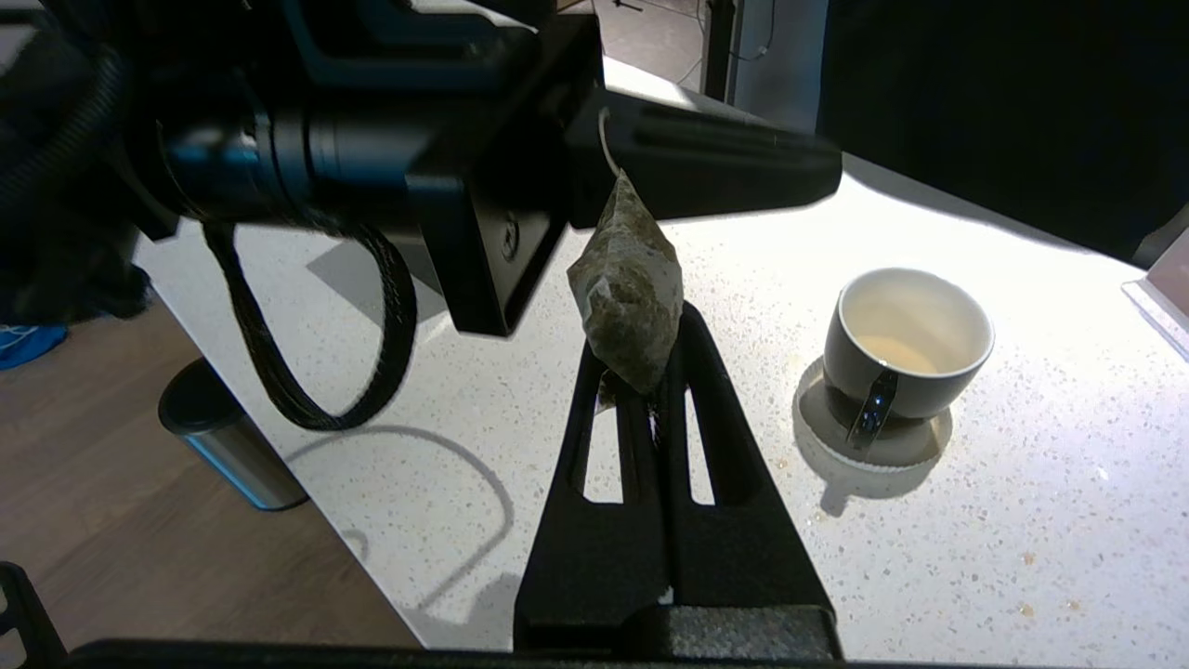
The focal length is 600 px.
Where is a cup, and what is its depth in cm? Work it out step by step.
Location: (910, 340)
Endpoints: (864, 274), (935, 415)
Apparent size = √((935 - 864)² + (415 - 274)²) = 158 px
True size ≈ 9.7 cm
Distance from the camera = focal length × true size / apparent size = 600 × 9.7 / 158 = 36.8 cm
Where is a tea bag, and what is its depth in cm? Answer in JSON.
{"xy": [625, 272], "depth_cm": 9.6}
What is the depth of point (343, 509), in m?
0.413
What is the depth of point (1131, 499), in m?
0.367
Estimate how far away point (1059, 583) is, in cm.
34.2
